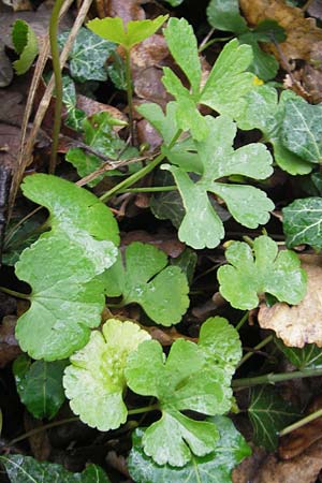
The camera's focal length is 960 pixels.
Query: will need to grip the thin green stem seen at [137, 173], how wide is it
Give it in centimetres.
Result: 0.2
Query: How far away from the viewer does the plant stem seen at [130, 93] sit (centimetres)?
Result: 31.0
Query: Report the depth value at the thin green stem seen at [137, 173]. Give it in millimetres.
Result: 295
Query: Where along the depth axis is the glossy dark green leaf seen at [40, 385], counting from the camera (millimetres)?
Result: 274
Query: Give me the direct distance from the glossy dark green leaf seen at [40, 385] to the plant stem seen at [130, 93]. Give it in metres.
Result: 0.099
